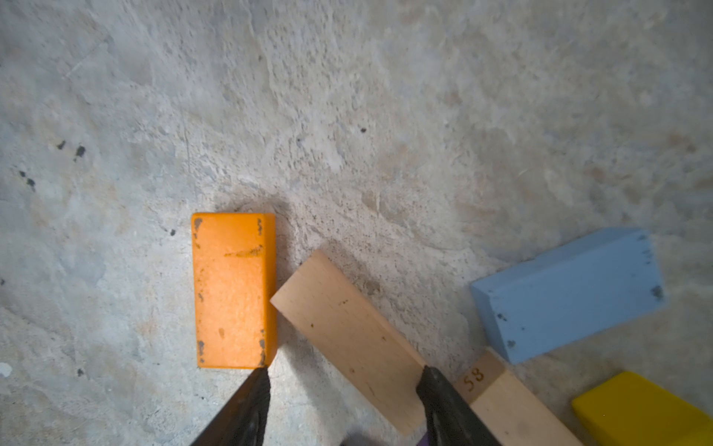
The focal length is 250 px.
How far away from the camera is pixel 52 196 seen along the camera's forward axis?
0.109m

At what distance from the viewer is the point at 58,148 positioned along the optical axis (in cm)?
10.7

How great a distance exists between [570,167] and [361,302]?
10.0 centimetres

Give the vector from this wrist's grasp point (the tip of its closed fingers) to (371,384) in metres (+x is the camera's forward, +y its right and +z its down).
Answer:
(0.005, 0.012, 0.003)

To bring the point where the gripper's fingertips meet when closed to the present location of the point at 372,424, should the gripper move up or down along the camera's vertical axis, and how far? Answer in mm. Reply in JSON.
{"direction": "down", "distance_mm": 29}

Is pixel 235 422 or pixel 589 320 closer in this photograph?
pixel 235 422

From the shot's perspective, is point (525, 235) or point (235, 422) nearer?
point (235, 422)

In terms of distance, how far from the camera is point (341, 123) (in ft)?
0.337

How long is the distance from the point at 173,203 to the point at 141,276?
0.113 feet

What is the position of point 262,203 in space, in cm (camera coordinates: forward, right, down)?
(10.7, -3.5, -1.5)

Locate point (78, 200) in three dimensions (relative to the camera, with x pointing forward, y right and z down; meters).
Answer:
(0.109, -0.116, -0.017)

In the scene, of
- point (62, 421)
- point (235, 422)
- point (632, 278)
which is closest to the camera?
point (235, 422)

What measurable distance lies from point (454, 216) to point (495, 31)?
0.069m

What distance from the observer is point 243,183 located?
106 mm

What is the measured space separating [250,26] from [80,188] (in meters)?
0.097

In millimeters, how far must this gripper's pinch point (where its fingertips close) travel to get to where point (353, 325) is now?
20

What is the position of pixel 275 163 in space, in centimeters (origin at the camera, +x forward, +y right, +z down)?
(10.5, -2.9, -3.0)

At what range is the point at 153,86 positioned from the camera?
0.339 feet

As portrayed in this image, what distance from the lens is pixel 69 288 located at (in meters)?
0.113

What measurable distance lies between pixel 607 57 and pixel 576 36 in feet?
0.047

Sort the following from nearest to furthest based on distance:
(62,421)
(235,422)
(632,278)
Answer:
(235,422) → (632,278) → (62,421)

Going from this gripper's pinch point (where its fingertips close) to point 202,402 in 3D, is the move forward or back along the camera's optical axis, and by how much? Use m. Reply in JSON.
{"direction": "forward", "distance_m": 0.022}

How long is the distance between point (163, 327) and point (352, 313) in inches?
3.45

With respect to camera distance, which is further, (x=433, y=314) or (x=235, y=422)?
(x=433, y=314)

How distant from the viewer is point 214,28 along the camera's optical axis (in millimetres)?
101

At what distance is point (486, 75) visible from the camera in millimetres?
100

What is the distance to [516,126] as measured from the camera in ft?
0.332
